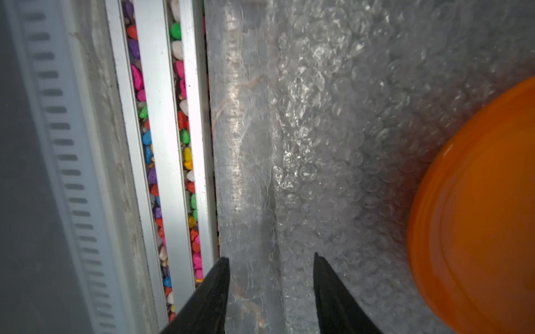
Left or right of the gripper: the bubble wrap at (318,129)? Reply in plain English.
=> The lateral correction needed for the bubble wrap at (318,129) is to the right.
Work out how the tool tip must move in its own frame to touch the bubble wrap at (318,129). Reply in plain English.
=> The fingertips will meet the bubble wrap at (318,129) after a gripper-frame move of 0.030 meters to the right, 0.055 meters up and 0.045 meters forward.
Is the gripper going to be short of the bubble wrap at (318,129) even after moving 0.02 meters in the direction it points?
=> Yes.
